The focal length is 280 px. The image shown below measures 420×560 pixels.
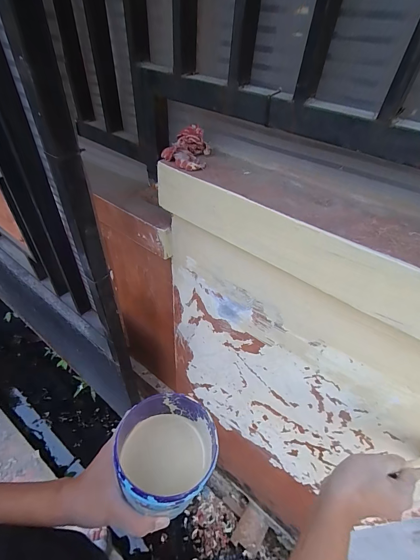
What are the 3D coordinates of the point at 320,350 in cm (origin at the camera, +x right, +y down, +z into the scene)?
(18.6, 12.0, 47.6)

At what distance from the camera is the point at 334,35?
1.046 feet

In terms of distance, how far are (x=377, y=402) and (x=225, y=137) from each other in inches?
19.88

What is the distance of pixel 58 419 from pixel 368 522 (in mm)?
1604

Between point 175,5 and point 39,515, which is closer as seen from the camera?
point 39,515

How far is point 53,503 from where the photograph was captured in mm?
340

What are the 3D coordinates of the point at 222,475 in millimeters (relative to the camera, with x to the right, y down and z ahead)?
(59, 907, 1297)

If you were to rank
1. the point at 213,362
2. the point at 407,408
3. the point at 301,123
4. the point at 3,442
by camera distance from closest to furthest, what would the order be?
the point at 301,123 < the point at 407,408 < the point at 213,362 < the point at 3,442

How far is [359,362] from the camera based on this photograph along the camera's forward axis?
0.436 m

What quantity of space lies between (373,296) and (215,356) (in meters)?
0.459

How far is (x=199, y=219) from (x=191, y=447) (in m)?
0.331

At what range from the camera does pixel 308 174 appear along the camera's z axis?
0.440 meters

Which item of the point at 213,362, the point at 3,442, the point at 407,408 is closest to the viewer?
the point at 407,408

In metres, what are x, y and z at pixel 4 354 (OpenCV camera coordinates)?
(-1.444, 0.522, 1.963)

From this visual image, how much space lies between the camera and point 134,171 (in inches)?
25.66

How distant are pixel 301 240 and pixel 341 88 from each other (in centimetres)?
18.4

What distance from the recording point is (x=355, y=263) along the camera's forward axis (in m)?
0.333

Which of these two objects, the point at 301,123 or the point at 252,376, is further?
the point at 252,376

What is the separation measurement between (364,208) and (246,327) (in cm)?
30.3

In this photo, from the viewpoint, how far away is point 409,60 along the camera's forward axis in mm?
273

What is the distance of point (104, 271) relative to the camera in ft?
1.852

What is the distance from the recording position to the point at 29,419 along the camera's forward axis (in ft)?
5.302
